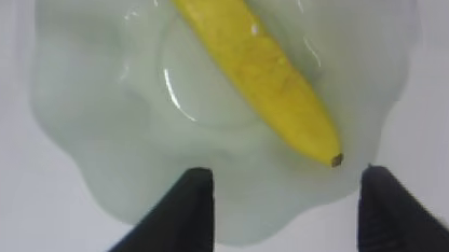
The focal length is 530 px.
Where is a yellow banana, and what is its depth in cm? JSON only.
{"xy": [252, 59], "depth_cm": 31.9}
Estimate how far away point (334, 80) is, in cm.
34.1
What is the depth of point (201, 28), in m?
0.32
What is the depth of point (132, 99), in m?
0.35
